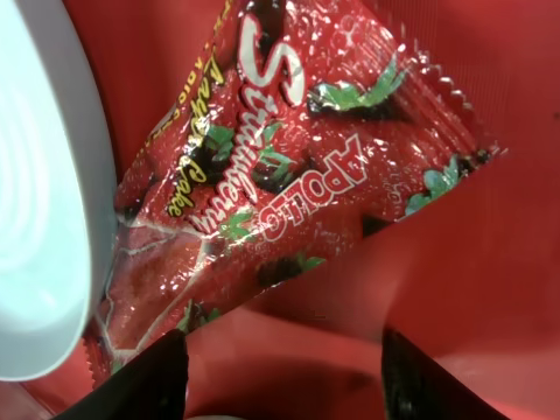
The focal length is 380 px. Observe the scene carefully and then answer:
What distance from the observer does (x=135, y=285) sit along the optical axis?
0.307 ft

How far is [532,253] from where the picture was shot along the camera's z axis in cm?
7.3

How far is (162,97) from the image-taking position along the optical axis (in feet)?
0.296

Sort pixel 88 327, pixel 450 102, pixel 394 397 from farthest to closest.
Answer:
pixel 88 327, pixel 394 397, pixel 450 102

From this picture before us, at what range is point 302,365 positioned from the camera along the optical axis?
0.109 meters

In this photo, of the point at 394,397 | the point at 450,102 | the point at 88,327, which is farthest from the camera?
the point at 88,327

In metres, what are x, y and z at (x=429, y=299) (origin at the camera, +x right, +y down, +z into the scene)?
(0.034, 0.020, 0.086)

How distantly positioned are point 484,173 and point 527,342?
0.131 ft

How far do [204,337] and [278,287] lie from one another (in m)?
0.036

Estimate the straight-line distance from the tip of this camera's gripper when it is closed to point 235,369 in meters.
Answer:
0.034

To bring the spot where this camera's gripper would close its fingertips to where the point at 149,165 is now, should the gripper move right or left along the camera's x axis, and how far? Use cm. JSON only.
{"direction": "left", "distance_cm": 3.0}

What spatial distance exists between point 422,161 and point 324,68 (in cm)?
2.3

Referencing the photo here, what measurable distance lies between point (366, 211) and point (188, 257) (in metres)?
0.041

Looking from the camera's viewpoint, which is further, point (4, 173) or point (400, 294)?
point (4, 173)

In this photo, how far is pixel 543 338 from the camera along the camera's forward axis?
79mm

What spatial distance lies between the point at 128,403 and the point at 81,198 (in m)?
0.046

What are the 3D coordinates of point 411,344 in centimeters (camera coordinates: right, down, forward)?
(2.8, 2.9, 8.1)

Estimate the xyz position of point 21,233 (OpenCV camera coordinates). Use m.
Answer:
(-0.089, 0.008, 0.131)

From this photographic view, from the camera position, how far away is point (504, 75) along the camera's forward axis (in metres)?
0.064

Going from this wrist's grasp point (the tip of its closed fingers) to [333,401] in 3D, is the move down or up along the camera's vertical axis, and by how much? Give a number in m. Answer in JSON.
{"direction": "down", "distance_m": 0.021}

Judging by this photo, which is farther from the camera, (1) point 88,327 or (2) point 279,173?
(1) point 88,327

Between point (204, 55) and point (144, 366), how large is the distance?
0.060 metres

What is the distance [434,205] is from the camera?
0.252 ft

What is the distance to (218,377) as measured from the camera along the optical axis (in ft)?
0.410

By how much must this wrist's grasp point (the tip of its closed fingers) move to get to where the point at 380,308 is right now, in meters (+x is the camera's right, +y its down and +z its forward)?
(0.023, -0.011, -0.004)

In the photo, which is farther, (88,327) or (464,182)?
(88,327)

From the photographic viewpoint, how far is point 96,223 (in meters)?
0.089
